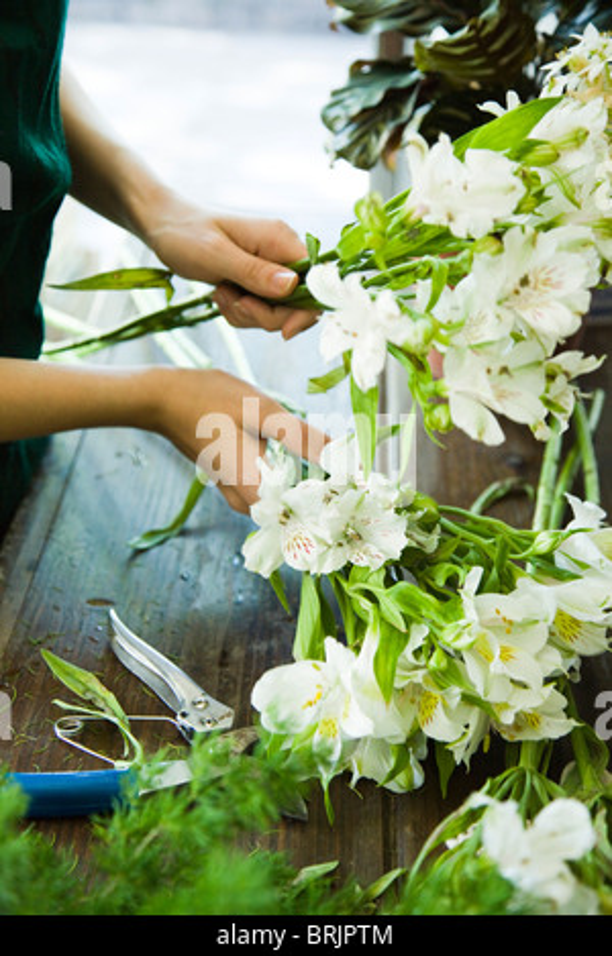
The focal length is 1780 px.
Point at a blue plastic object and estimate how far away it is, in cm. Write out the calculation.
Pixel: (72, 791)
Endpoints: (7, 779), (125, 787)
Span in pixels = sqrt((125 - 7)^2 + (787 - 779)^2) = 118 px
Physical span: about 8.0 cm
Distance = focal length * physical span / span in pixels = 1780 * 8.0 / 118 = 120.7 cm
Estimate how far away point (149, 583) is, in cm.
144.3
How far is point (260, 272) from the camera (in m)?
1.392
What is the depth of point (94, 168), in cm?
155.6
